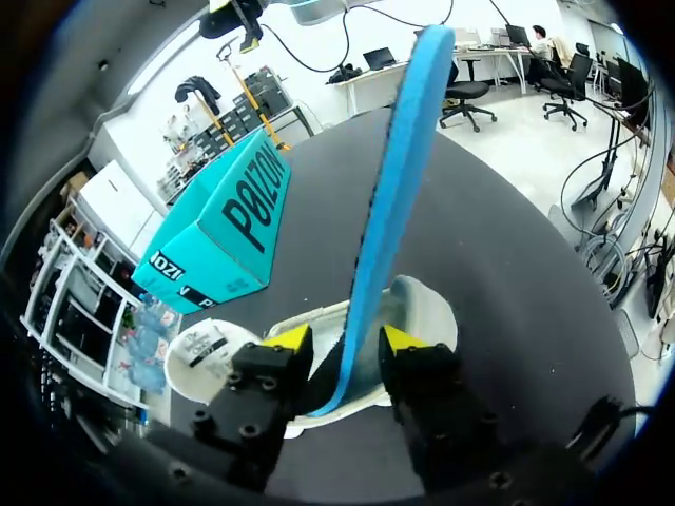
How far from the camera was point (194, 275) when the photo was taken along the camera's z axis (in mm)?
302

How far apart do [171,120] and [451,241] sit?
3648mm

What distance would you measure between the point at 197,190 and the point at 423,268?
2.179ft

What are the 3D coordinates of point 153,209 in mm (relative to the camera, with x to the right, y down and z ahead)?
(-2702, -558, 2291)

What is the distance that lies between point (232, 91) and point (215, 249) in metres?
2.76

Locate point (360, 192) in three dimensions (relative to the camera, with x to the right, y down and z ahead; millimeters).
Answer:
(33, -103, 400)

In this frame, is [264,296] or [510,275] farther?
[264,296]

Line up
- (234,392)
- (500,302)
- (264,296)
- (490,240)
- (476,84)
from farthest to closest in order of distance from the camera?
(476,84) > (264,296) > (490,240) > (500,302) > (234,392)

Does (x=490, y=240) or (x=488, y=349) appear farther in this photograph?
(x=490, y=240)

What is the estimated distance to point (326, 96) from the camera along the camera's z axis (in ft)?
7.74

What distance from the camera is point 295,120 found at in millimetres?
2547

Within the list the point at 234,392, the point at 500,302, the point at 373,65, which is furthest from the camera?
the point at 373,65

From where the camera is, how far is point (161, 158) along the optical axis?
2.38m

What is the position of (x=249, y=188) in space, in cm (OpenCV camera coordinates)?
(-17.1, -11.1, 37.5)

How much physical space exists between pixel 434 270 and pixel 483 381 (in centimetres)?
13.8

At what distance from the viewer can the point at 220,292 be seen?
341 millimetres

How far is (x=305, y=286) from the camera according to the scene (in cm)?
31.0

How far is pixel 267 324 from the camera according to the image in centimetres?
29.3

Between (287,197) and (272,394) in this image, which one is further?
(287,197)

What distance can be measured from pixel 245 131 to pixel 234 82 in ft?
2.23

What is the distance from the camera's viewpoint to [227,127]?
2.09 metres

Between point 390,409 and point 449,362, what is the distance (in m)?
0.14

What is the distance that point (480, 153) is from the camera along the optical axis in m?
1.44
